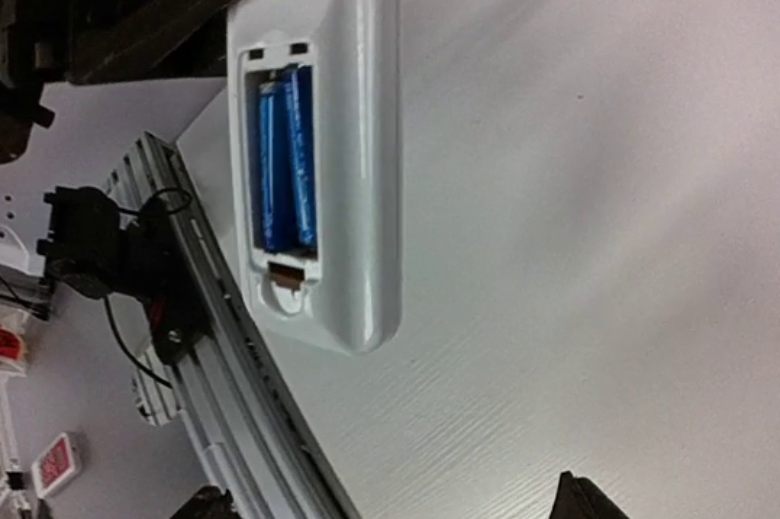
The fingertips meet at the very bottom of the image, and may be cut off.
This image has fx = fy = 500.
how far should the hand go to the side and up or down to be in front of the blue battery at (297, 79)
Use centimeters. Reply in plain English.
In the wrist camera view, aligning the jaws with the blue battery at (297, 79) takes a move of 2.1cm left and 7.7cm up.
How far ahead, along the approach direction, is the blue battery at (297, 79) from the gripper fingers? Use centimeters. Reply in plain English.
Measured along the approach axis, the fingertips are short of the blue battery at (297, 79) by 5.5cm.
